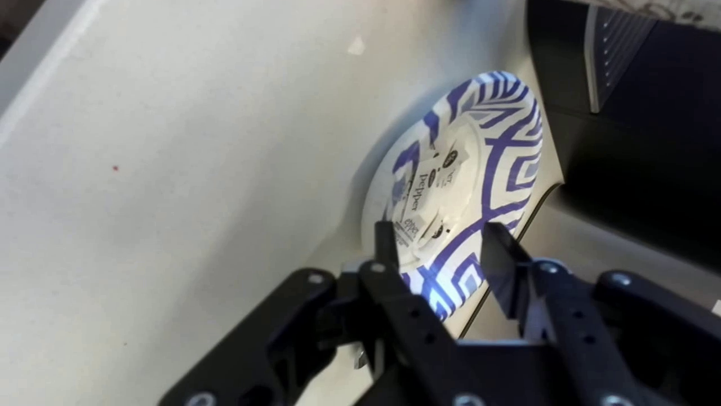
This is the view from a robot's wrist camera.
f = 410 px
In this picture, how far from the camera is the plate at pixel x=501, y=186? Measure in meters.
I'd say 0.256 m.
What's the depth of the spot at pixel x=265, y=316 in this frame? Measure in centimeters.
Roughly 10.1 cm.
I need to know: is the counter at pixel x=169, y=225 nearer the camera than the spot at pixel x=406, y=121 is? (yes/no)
yes
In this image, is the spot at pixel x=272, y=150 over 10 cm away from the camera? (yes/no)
yes
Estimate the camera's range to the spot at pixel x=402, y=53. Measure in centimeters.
I'd estimate 18.9 cm.
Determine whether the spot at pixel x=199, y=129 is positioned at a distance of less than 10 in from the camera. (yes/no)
yes
